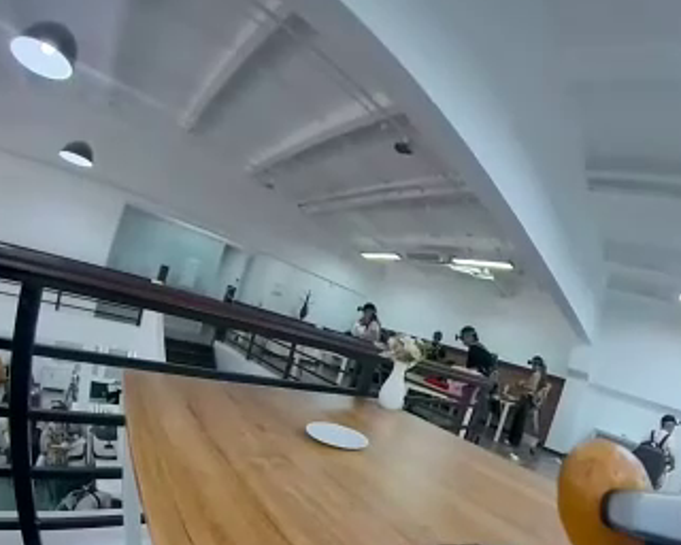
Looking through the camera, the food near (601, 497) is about 11 centimetres away.
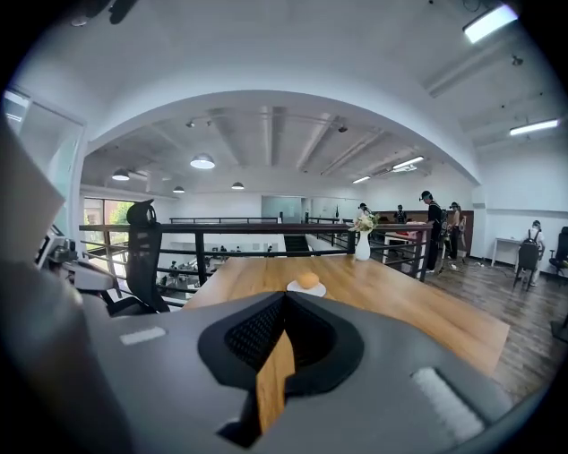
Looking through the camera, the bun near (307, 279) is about 50 centimetres away.
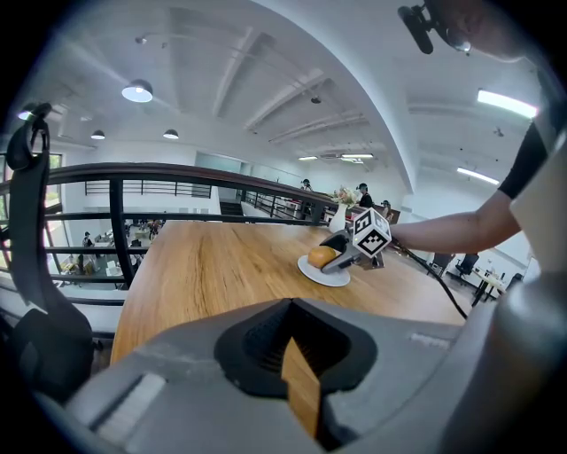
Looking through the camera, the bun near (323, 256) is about 35 centimetres away.
